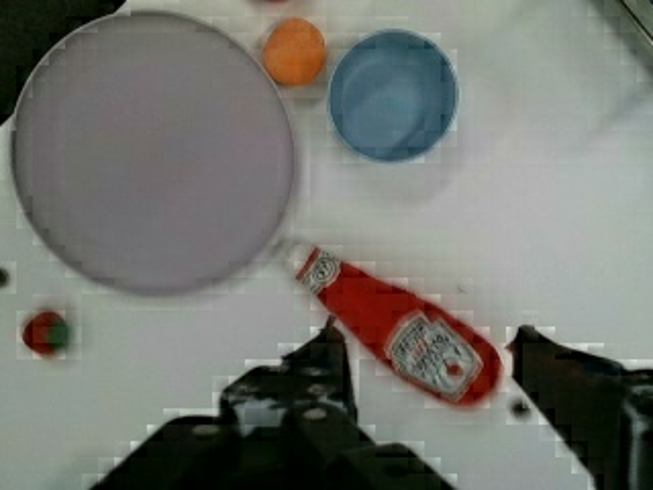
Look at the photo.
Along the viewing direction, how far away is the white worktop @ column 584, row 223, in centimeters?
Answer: 58
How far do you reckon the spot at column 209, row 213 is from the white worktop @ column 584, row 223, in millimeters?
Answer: 342
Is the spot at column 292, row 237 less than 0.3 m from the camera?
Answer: No.
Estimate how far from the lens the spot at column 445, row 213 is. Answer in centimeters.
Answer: 58
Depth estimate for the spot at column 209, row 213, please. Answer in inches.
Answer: 22
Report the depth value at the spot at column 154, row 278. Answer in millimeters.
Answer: 552
